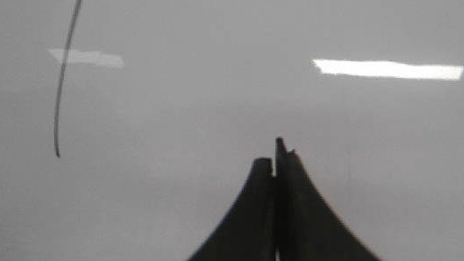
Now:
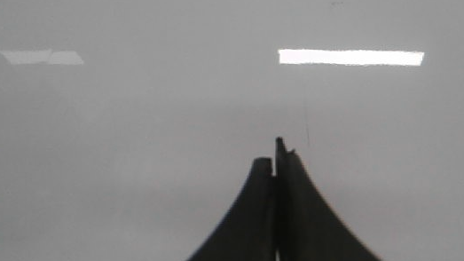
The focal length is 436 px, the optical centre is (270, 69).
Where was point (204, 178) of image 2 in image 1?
hidden
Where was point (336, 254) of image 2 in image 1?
on the gripper
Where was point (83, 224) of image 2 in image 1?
[142, 244]
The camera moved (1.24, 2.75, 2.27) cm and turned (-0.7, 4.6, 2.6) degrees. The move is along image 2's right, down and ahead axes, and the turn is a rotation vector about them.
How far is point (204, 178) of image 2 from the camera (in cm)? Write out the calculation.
Same point in image 1: hidden, so can't triangulate
Depth by eye ≈ 31.0 cm
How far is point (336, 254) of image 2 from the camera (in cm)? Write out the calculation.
Same point in image 1: it moves with the camera, so can't triangulate
Depth by eye ≈ 7.1 cm
